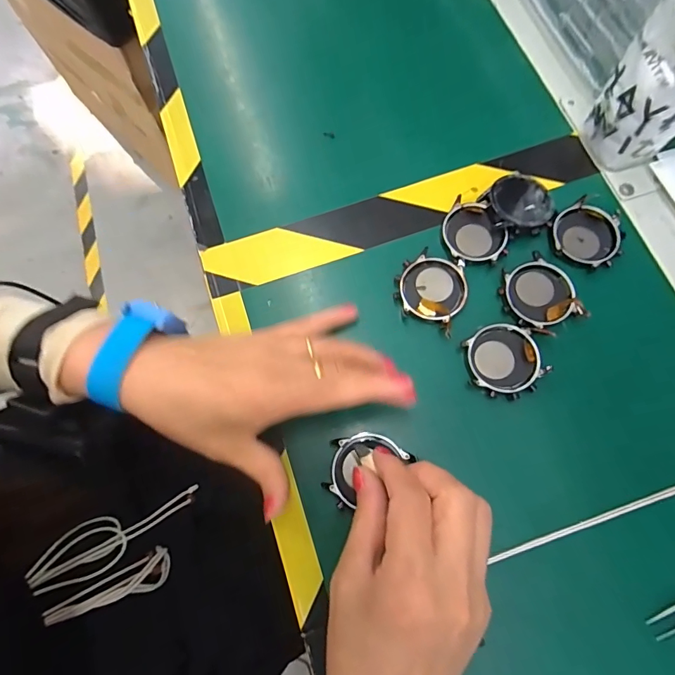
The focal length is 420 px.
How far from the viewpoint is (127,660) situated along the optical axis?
31.9 cm

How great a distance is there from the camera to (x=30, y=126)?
1.26 meters

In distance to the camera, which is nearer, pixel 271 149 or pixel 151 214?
pixel 271 149

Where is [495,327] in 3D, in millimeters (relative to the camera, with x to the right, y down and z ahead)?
(103, -7, 276)

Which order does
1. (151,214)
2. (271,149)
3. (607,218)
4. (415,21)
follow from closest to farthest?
(607,218) → (415,21) → (271,149) → (151,214)

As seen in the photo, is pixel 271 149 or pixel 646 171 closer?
pixel 646 171

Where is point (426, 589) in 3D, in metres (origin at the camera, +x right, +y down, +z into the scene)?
(0.036, 0.101, 0.170)

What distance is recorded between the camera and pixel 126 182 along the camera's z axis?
1230mm

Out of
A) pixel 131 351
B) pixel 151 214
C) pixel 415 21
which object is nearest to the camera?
pixel 131 351

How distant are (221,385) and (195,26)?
36.28 inches

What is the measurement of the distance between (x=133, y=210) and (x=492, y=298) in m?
1.22

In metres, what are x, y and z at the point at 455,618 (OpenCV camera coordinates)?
(0.048, 0.114, 0.171)

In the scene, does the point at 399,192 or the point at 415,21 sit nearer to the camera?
the point at 399,192

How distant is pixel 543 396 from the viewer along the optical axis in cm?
28.8

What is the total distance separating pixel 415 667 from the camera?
0.17 m

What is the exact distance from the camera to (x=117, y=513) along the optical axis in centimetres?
34.9

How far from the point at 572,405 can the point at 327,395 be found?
0.18 meters

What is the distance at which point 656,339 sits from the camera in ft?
0.92

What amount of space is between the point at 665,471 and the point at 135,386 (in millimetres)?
311

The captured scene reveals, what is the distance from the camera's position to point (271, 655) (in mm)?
405

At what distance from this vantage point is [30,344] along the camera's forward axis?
0.785 ft

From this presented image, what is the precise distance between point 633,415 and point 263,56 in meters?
0.93

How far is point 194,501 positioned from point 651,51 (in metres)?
0.48
